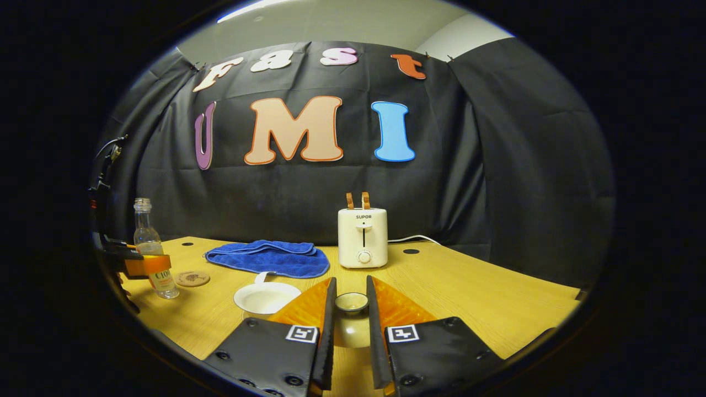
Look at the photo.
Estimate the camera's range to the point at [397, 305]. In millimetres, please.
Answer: 93 millimeters.
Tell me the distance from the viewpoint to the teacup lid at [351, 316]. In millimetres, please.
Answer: 98 millimeters.
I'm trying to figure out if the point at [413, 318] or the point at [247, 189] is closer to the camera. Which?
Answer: The point at [413, 318].
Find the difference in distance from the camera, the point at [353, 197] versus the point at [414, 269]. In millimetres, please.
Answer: 242 millimeters.
